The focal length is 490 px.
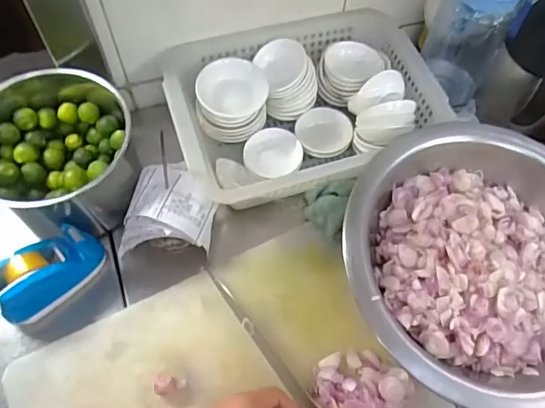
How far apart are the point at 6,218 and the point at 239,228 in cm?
28.5

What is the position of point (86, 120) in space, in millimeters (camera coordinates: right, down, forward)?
(-222, -100, 589)

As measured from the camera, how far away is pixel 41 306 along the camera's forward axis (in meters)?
0.52

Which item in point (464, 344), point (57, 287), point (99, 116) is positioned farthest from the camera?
point (99, 116)

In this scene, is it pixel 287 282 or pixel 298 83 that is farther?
pixel 298 83

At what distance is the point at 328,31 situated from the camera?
2.139 ft

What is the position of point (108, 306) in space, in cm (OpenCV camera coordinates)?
(-19.8, 12.4, 59.9)

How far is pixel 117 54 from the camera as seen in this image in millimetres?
599

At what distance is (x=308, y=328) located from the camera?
52.4 centimetres

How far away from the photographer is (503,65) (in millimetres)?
612

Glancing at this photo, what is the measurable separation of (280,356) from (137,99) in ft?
1.29

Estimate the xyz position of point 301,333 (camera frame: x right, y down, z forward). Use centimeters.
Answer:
(3.1, 13.9, 52.2)

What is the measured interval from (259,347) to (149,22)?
0.40m

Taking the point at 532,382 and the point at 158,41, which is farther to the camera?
the point at 158,41

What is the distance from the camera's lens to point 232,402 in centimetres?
41.4

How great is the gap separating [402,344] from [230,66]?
38.0 centimetres

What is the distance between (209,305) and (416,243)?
23.1 centimetres

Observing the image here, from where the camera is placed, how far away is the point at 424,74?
59.9 cm

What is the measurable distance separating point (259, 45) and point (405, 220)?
29.9 cm

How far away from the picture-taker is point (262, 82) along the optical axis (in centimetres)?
61.5

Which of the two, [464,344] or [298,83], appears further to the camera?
[298,83]

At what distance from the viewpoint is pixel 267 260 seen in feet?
1.86

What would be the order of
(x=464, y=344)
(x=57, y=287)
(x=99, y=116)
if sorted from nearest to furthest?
(x=464, y=344) < (x=57, y=287) < (x=99, y=116)
